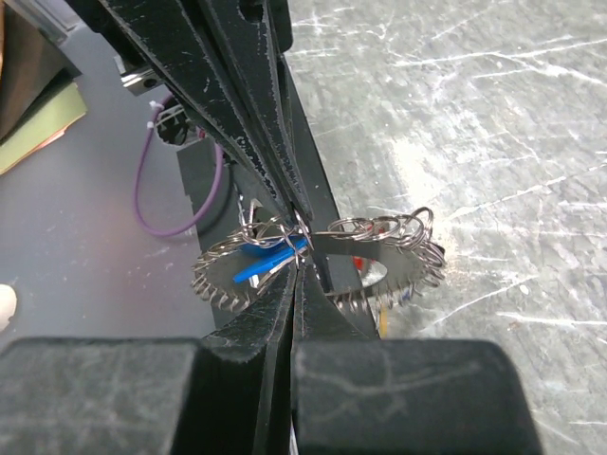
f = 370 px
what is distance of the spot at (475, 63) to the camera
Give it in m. 0.409
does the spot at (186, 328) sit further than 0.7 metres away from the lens no
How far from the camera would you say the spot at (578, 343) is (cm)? 30.3
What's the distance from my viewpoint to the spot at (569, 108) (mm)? 368
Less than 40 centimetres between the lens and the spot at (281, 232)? yes
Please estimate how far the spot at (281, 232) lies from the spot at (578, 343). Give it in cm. 28.5
